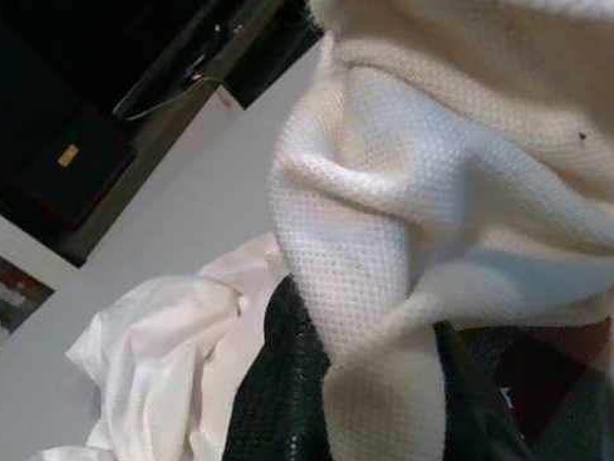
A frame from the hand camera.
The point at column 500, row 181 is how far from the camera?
~6.2 centimeters
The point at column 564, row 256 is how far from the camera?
~6.9 centimeters
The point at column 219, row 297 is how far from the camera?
~35.5 centimeters
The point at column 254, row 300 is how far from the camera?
~33.5 centimeters
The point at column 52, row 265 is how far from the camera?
~106.0 centimeters
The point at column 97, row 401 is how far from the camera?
~42.4 centimeters
